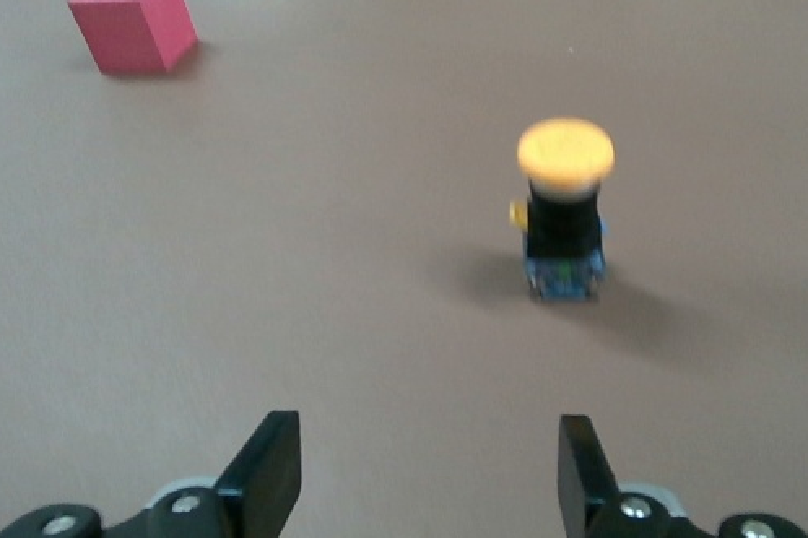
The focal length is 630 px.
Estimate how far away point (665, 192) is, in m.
0.340
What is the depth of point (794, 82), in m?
0.416
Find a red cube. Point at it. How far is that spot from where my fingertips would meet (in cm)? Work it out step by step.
Where the fingertips would meet: pixel (428, 464), depth: about 16.4 cm
Red cube: pixel (132, 15), depth: about 46.8 cm
Ahead = object depth - fingertip depth = 46.8 - 16.4 = 30.4 cm
Right of the fingertips: about -24.1 cm
Down from the fingertips: about -22.0 cm
Distance = sqrt(ahead^2 + right^2 + down^2) = sqrt(30.4^2 + (-24.1)^2 + (-22.0)^2) = 44.6 cm
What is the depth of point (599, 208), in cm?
33.4
